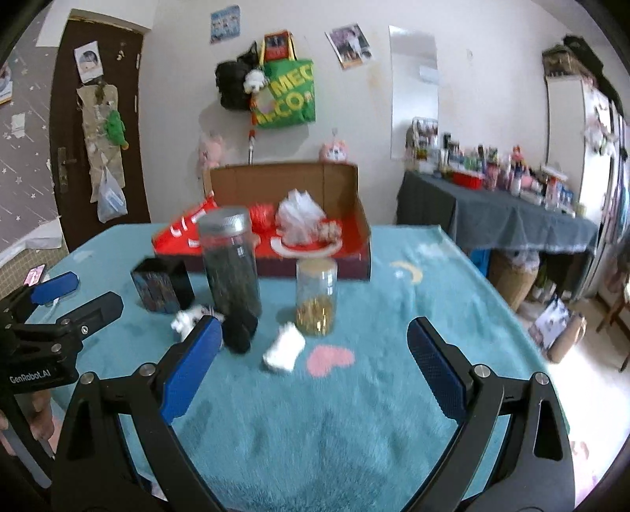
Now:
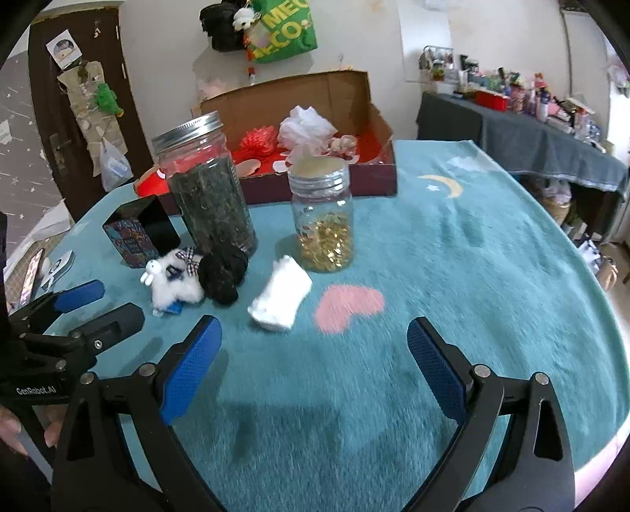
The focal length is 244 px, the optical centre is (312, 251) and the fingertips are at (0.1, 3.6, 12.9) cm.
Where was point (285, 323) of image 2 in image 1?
[288, 367]
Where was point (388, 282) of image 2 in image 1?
[357, 345]
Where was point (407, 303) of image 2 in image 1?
[370, 359]
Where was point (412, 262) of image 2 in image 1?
[375, 332]
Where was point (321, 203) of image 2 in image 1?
[316, 287]
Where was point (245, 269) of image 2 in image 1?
[255, 329]
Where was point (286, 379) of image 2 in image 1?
[288, 403]
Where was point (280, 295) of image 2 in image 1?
[285, 349]
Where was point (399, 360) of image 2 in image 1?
[363, 395]
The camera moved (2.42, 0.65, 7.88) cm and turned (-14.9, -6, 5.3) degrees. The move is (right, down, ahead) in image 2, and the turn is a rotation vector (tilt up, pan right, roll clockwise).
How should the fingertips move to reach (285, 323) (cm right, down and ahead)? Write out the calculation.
In image 1: (288, 367)
Lens distortion: small
With the camera's turn undone = (288, 367) rotated by (14.9, 6, -5.3) degrees = (322, 297)
Parallax in x = 322 - 285 = 37 px
Pixels from centre = 322 - 312 = 10 px
Depth = (focal length * move right - pixels from centre * move ahead) / parallax = (244 * 2.42 - 10 * 7.88) / 37 = (590.48 - 78.8) / 37 = 511.68 / 37 = 13.8 cm
Right of the camera = (x - centre x) * depth / focal length = (285 - 312) * 13.8 / 244 = -1.5 cm
Down from the camera = (y - centre y) * depth / focal length = (323 - 251) * 13.8 / 244 = 4.1 cm
From the fingertips = (right, down, depth) - fingertips = (-1.5, 4.1, 13.8) - (0.1, 3.6, 12.9) = (-1.6, 0.5, 0.9) cm
Would closing now pinch that exact spot? maybe
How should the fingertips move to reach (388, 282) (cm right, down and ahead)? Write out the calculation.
In image 1: (357, 345)
Lens distortion: small
With the camera's turn undone = (357, 345) rotated by (14.9, 6, -5.3) degrees = (386, 273)
Parallax in y = 273 - 282 = -9 px, too small to triangulate
Estimated depth ≈ 16.8 cm
Right of the camera ≈ 5.5 cm
Down from the camera ≈ 2.2 cm
From the fingertips = (right, down, depth) - fingertips = (5.5, 2.2, 16.8) - (0.1, 3.6, 12.9) = (5.4, -1.4, 3.9) cm
Would closing now pinch that exact spot? no
